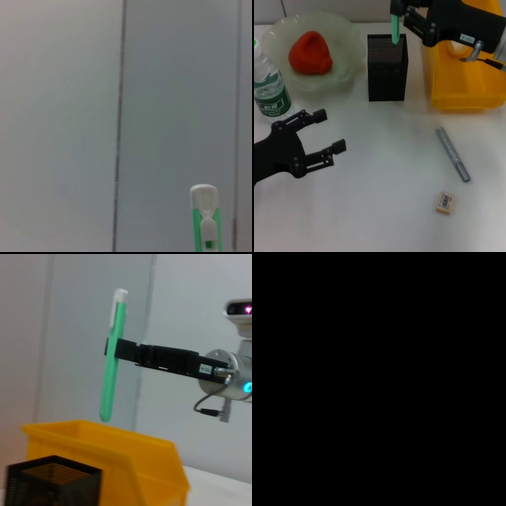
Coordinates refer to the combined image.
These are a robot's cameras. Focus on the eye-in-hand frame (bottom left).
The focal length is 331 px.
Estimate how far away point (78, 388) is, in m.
0.69
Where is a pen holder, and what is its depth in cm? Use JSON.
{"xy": [54, 487], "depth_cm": 30.0}
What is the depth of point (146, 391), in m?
0.94
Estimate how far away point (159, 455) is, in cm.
51.5
